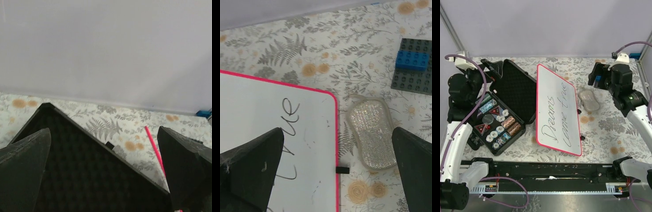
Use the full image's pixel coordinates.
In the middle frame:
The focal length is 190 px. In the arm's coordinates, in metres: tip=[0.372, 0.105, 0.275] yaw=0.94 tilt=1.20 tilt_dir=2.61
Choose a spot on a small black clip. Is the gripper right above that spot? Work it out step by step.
Small black clip: pixel (342, 170)
Spot straight below the gripper: (372, 155)
Offset right in the image: about -0.058 m
Offset up in the image: about -0.029 m
Image right, in the arm's axes = (cos(yaw), sin(yaw)) = (cos(0.94), sin(0.94)) = (0.590, 0.808)
Image up, in the arm's axes = (-sin(yaw), cos(yaw)) = (-0.808, 0.590)
Move = offset right * image right + offset up * image up = -0.058 * (0.590, 0.808) + (-0.029) * (-0.808, 0.590) = (-0.011, -0.064) m
Target = tip + move = (0.372, 0.105) + (-0.011, -0.064) = (0.361, 0.041) m
Length of the move = sqrt((-0.011)^2 + (-0.064)^2) = 0.065 m
Lined up (within 0.02 m)? 0.065 >= 0.02, so no
